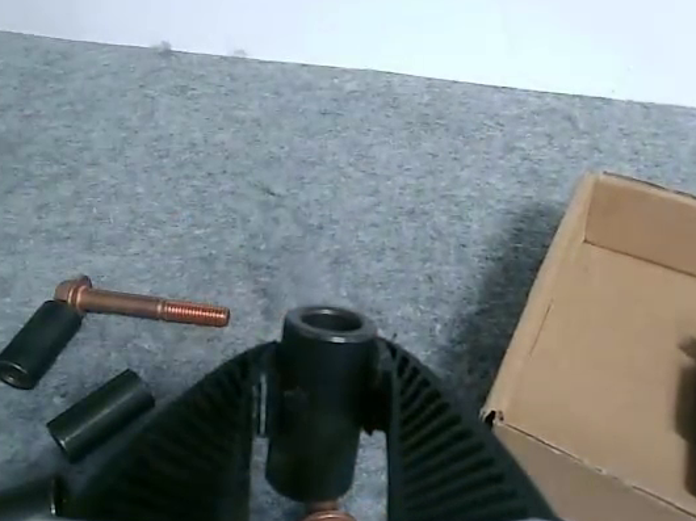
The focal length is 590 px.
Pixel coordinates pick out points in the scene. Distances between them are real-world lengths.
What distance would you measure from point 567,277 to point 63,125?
321mm

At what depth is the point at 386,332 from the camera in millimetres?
261

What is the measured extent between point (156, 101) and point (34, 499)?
0.291m

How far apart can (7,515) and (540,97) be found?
0.397 meters

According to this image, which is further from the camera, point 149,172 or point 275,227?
point 149,172

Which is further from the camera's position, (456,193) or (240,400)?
(456,193)

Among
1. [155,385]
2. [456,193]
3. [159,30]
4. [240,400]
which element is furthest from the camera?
[159,30]

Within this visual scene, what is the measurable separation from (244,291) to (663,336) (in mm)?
189

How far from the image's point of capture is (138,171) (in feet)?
1.144

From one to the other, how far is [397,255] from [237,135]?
148mm

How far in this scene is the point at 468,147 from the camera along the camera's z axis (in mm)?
376

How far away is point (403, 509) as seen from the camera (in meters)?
0.086

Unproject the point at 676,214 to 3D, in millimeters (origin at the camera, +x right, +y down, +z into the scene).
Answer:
(154, -22, 276)

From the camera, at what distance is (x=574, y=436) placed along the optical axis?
22.4 cm

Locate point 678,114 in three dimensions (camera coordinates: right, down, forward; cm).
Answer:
(23.3, -10.3, 41.5)

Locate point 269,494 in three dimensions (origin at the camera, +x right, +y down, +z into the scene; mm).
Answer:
(-27, 80, 207)

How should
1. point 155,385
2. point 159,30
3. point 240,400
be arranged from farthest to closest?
point 159,30, point 155,385, point 240,400

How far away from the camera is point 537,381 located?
243mm

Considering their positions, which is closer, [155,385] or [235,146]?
[155,385]

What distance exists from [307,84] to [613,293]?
0.263m

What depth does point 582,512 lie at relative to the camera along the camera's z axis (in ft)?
0.636

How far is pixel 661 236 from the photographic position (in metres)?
0.286

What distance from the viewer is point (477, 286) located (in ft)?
0.934
